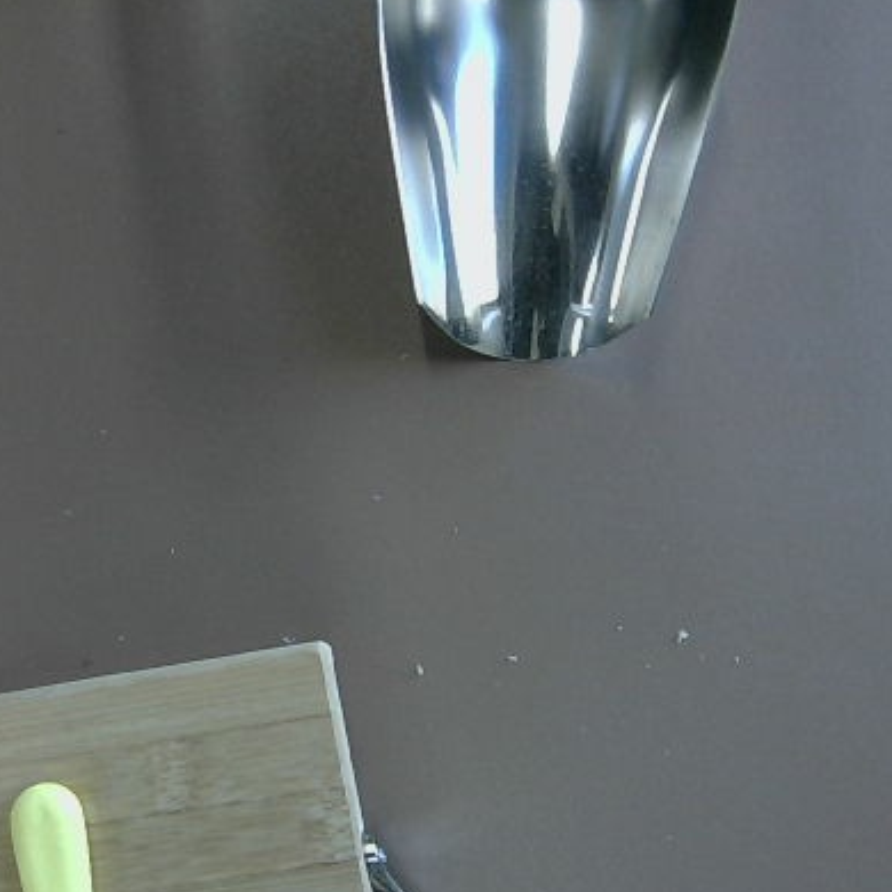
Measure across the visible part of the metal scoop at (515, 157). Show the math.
Physical span ~ 8.7 cm
Edge pixels: (394, 157), (698, 157)
Span in the image = 698 - 394 = 304 px
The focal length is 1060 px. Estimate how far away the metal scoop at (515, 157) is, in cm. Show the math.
Depth = focal length * physical span / span in the image = 1060 * 8.7 / 304 = 30.3 cm
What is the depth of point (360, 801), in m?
0.331
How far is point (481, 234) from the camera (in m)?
0.311
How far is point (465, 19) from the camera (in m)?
0.300
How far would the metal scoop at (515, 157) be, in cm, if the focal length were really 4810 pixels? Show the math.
Depth = focal length * physical span / span in the image = 4810 * 8.7 / 304 = 137.7 cm
